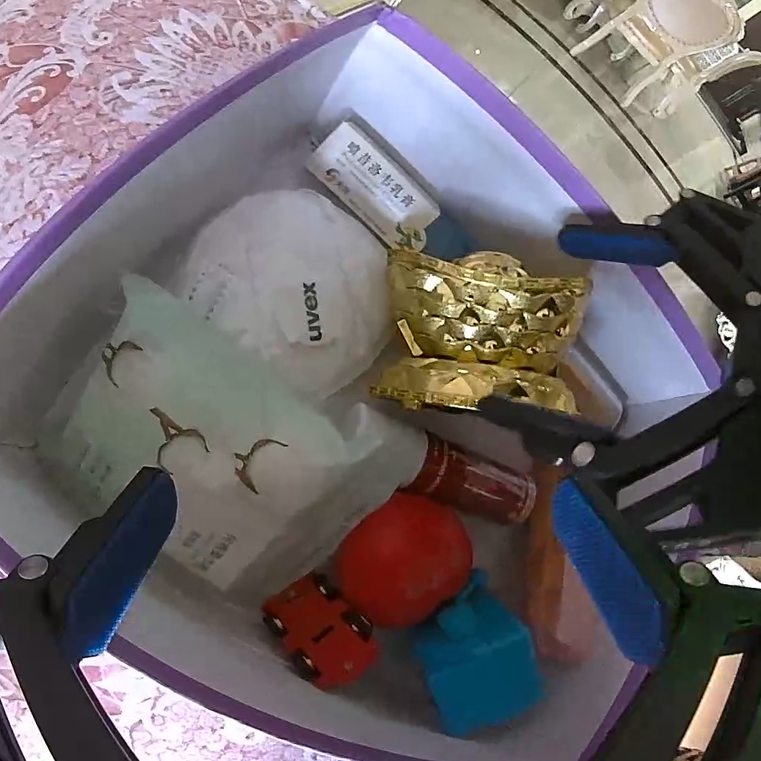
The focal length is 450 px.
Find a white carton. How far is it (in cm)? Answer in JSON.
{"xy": [370, 173], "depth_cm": 22.0}
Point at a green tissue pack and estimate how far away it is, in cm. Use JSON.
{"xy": [194, 395], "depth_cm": 14.3}
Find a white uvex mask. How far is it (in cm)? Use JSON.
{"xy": [290, 283], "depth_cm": 19.9}
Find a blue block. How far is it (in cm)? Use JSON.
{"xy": [477, 666], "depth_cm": 15.2}
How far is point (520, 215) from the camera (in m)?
0.221
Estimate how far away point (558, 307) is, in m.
0.194
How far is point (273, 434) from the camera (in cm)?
15.1
